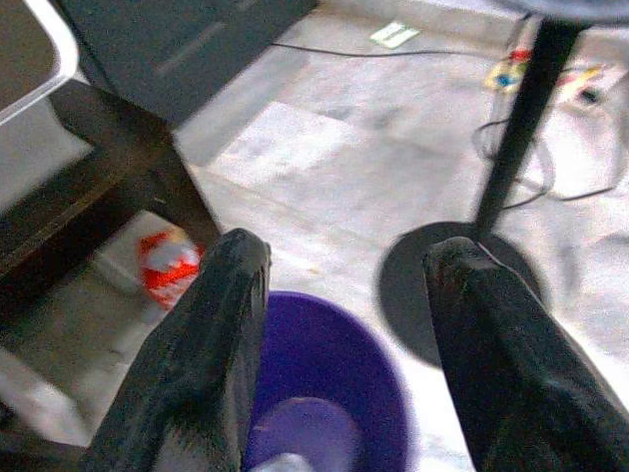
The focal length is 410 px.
From the viewpoint, the point at <528, 192> is farther than the point at <409, 354> by approximately 144 mm.
Of the point at <489, 307> and the point at <14, 244>, the one nearer the lens is the point at <489, 307>.
The image puts the point at <590, 103> at a depth of 913 mm.
The point at <187, 195> sits 493 mm from the camera.
Relative to the camera, the point at <210, 164> sits at a depth of 977 mm.
The actual distance between the point at <489, 307> and the point at <210, 164> is close to 971 mm.
